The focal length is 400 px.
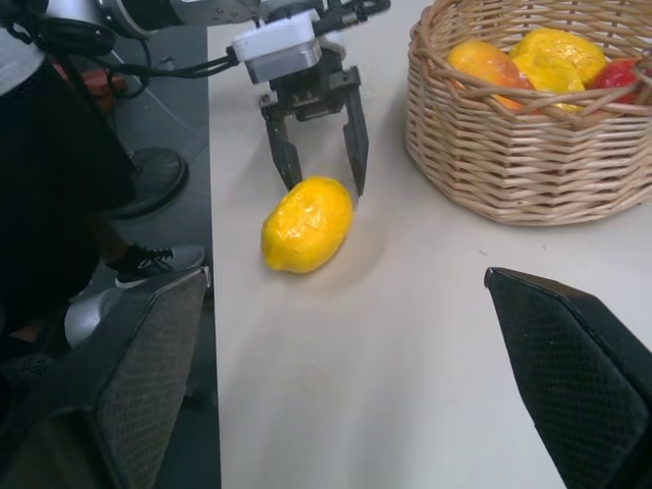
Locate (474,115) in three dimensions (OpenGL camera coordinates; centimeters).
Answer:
(9.4, 7.9, -24.6)

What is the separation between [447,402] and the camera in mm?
221

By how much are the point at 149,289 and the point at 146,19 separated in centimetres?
33.5

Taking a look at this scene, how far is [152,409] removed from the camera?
0.222 feet

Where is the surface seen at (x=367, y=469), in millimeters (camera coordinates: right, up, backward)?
(24, -117, -207)

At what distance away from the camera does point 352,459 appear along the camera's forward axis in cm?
21.1

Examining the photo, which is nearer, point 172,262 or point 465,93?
point 465,93

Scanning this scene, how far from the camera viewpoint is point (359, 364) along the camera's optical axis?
24.5 cm

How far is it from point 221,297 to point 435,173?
189 millimetres

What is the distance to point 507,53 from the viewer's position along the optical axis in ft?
1.248

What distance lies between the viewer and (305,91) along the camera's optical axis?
0.291 meters

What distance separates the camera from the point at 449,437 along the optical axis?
0.210m

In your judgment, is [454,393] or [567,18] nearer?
[454,393]

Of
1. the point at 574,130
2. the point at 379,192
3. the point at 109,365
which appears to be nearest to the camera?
the point at 109,365

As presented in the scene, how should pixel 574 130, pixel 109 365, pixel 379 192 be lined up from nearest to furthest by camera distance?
pixel 109 365 → pixel 574 130 → pixel 379 192

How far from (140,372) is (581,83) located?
36.0 cm

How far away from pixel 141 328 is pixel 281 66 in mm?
214

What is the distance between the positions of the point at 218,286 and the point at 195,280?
0.214 meters

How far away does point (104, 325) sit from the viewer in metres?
0.067

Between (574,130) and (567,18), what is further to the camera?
(567,18)

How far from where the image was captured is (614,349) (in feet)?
0.201

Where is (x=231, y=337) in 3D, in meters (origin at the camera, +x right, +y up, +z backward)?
(-0.060, -0.063, -0.271)

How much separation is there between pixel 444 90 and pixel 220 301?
210 mm
